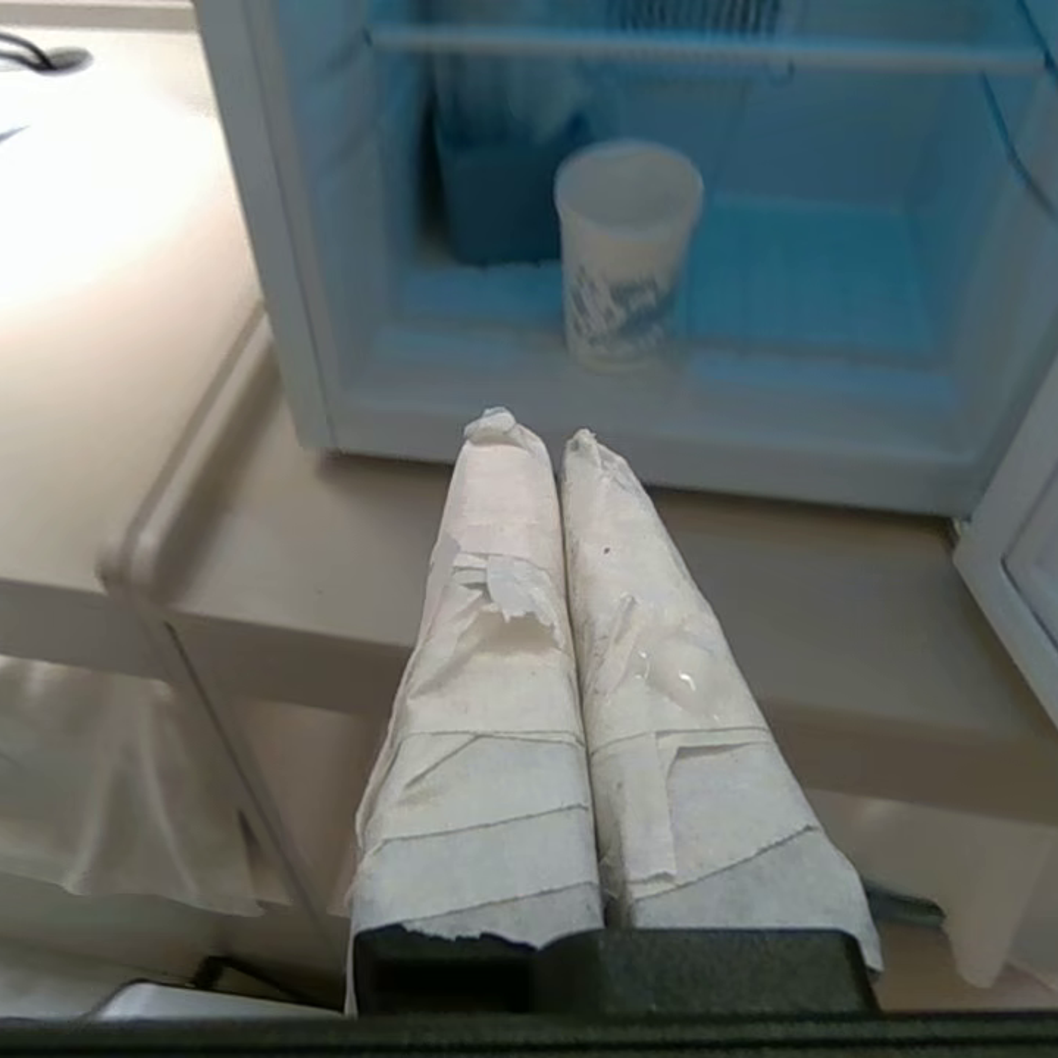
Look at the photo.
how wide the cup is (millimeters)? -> 60 mm
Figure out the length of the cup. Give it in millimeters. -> 110 mm
